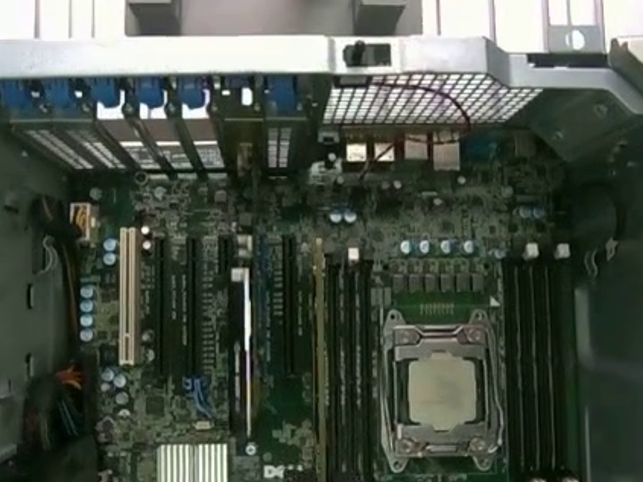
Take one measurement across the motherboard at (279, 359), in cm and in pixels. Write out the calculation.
Actual size ~ 30.6 cm
Edge pixels: (98, 368), (572, 346)
Size in pixels = sqrt((572 - 98)**2 + (368 - 346)**2) = 475 px
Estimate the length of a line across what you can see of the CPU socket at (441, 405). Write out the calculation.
Actual size ~ 8.3 cm
Edge pixels: (441, 326), (441, 456)
Size in pixels = 456 - 326 = 130 px
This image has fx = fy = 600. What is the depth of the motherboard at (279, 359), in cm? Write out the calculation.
Distance from the camera = focal length * actual size / size in pixels = 600 * 30.6 / 475 = 38.7 cm
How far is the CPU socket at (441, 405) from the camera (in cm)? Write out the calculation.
Distance from the camera = focal length * actual size / size in pixels = 600 * 8.3 / 130 = 38.3 cm
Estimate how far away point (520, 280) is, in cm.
39.2
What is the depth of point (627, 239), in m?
0.34
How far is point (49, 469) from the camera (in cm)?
28.9
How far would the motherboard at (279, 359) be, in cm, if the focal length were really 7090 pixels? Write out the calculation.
Distance from the camera = focal length * actual size / size in pixels = 7090 * 30.6 / 475 = 456.7 cm
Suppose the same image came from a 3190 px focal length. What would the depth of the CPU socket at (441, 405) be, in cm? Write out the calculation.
Distance from the camera = focal length * actual size / size in pixels = 3190 * 8.3 / 130 = 203.7 cm
